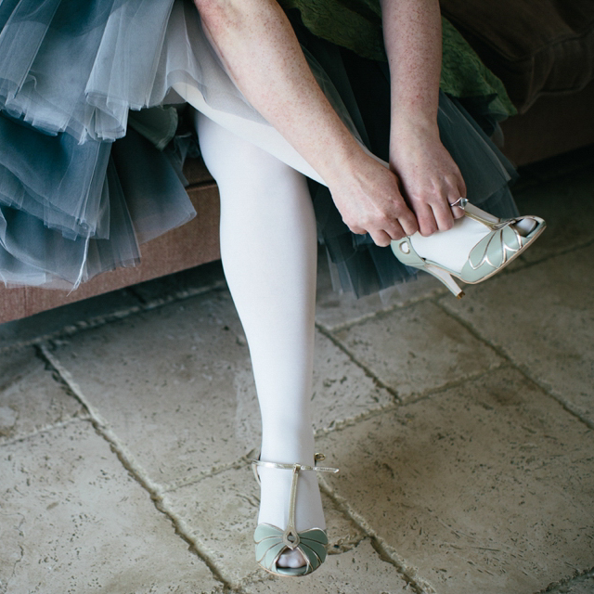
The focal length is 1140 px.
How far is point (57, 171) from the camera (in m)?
1.507
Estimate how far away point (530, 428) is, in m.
1.750
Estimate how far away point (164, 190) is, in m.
1.634
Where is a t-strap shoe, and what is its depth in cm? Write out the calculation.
Position in the image: (470, 246)
Endpoints: (401, 261), (544, 227)
Apparent size = sqrt((544 - 401)**2 + (261 - 227)**2) = 147 px
Real size ~ 19.0 cm
Distance = focal length * real size / apparent size = 1140 * 19.0 / 147 = 147.3 cm
